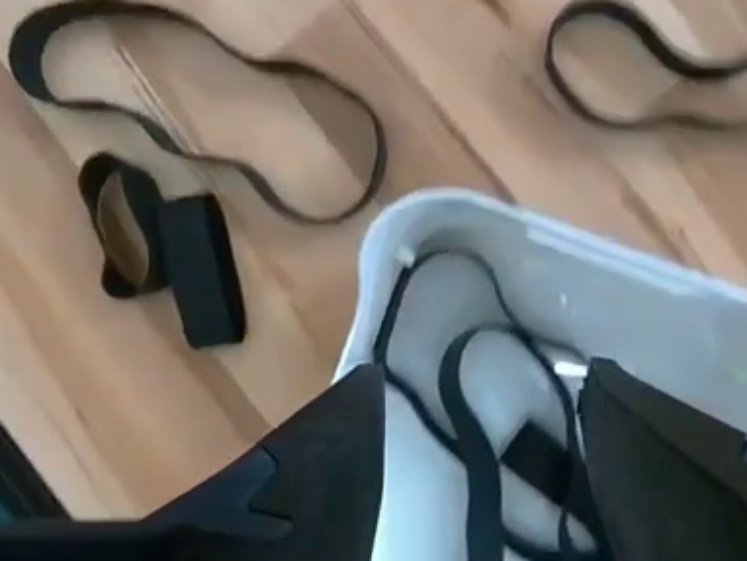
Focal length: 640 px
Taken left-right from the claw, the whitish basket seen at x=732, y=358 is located 10.3 cm to the right.
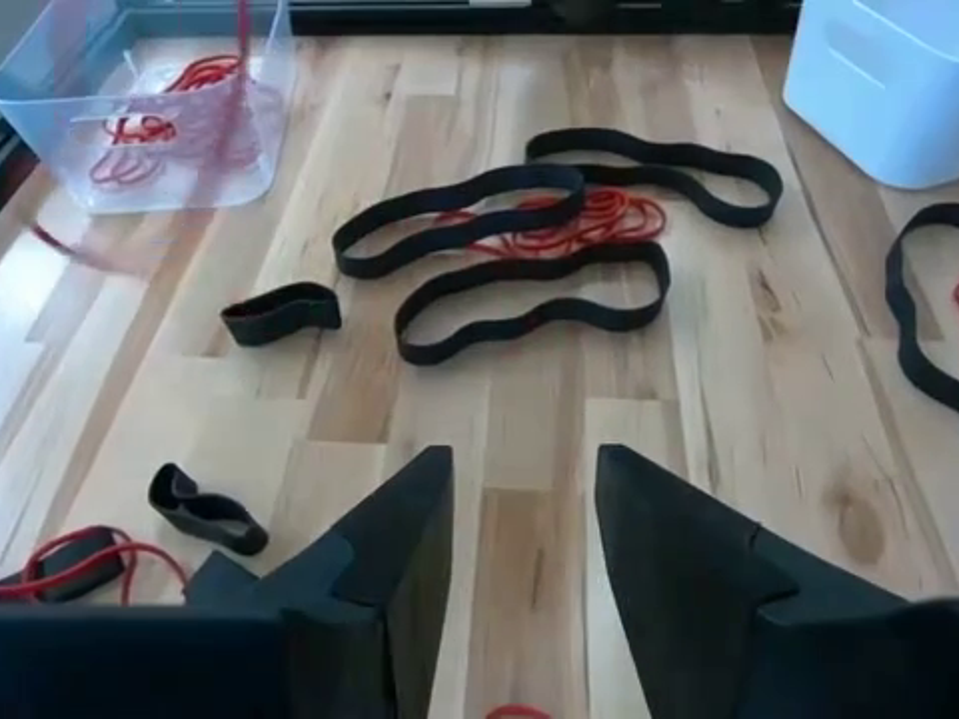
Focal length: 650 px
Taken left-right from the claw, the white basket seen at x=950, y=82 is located 22.6 cm to the right.
